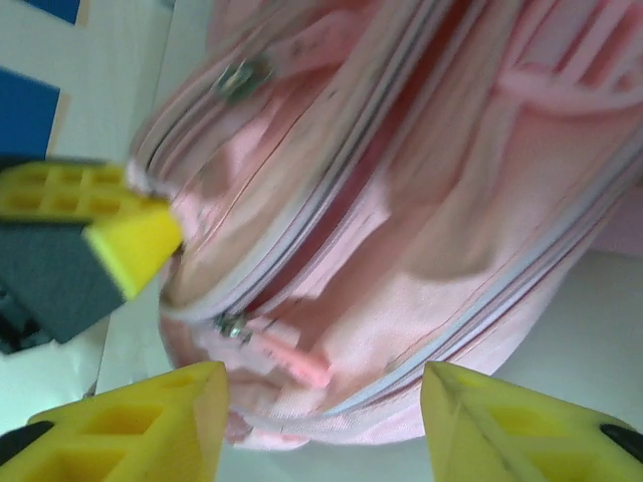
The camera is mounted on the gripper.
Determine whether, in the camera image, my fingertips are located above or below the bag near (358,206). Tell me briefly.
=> In the camera image, the fingertips are below the bag near (358,206).
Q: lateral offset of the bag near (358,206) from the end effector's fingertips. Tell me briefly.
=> About 0.4in right, I think.
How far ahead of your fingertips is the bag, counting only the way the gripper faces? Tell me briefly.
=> Around 1.9in forward.
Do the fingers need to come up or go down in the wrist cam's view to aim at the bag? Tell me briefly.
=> Looks like up.
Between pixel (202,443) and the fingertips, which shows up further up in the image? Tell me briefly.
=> In the image, the fingertips appear further up.
